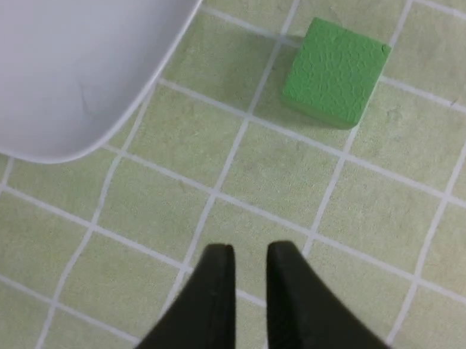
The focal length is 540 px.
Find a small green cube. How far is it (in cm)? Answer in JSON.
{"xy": [337, 67], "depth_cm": 22.2}
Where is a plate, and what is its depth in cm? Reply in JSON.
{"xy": [11, 19], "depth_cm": 26.9}
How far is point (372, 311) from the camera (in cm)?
24.7
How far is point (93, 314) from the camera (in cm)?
25.8
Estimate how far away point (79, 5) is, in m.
0.266
